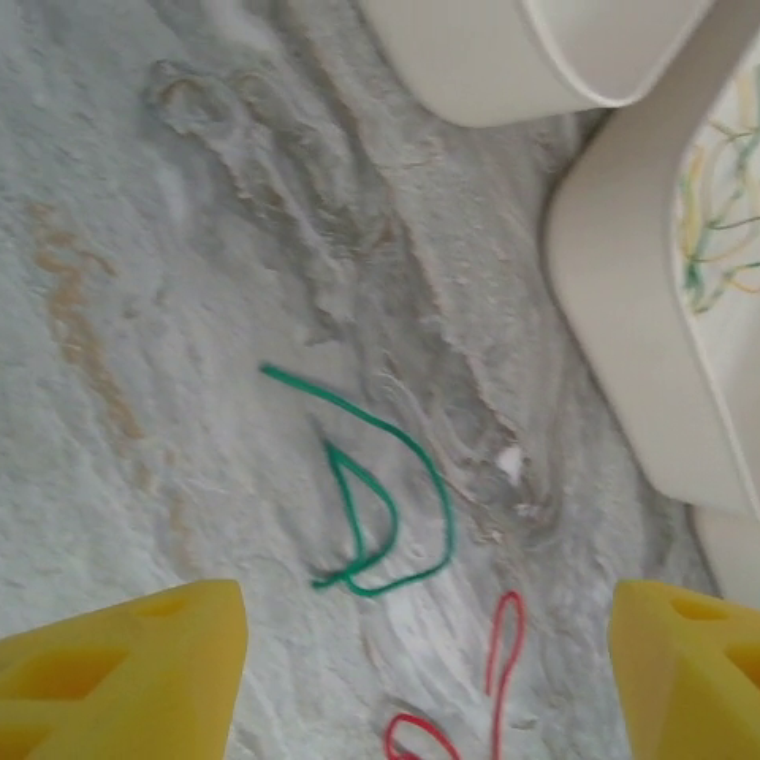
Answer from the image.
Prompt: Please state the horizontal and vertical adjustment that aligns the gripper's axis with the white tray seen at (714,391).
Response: Right: 137 millimeters; down: 59 millimeters

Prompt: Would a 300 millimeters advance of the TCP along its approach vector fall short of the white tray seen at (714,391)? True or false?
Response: False

